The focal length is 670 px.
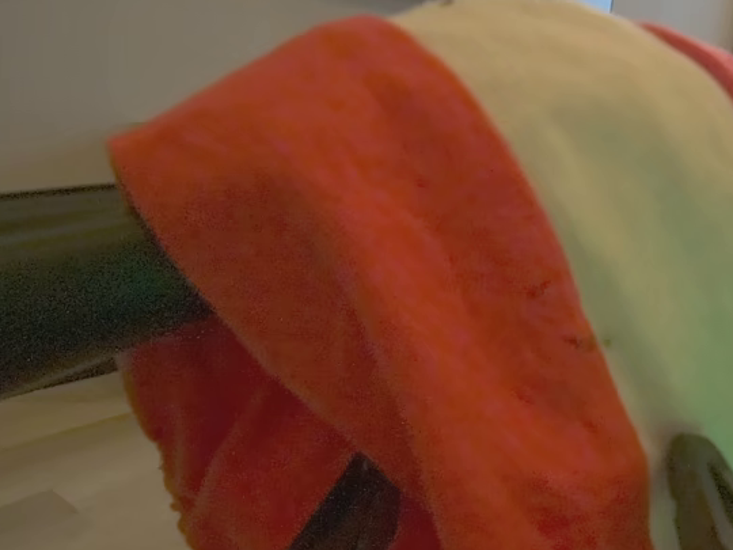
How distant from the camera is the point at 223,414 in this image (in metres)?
0.125

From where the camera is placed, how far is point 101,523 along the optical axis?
1.025 meters

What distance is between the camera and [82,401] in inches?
54.80

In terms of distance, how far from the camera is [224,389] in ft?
0.407

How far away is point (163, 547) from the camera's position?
95.7 cm

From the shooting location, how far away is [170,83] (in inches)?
60.33

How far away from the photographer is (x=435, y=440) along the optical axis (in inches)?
3.23

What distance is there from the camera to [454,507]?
8.2 cm
